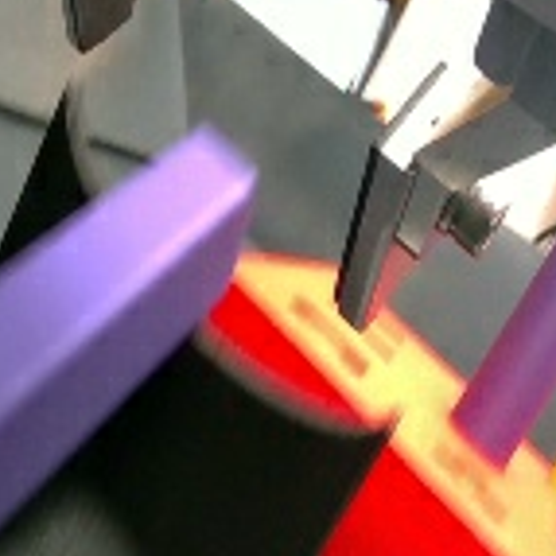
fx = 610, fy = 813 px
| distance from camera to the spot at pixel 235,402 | 15.8 centimetres. |
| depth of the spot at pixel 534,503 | 32.4 centimetres. |
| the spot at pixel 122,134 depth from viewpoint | 51.1 centimetres. |
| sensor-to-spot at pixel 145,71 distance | 56.8 centimetres. |
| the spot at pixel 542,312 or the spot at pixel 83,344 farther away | The spot at pixel 542,312. |
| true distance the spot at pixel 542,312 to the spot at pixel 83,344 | 25.9 centimetres. |
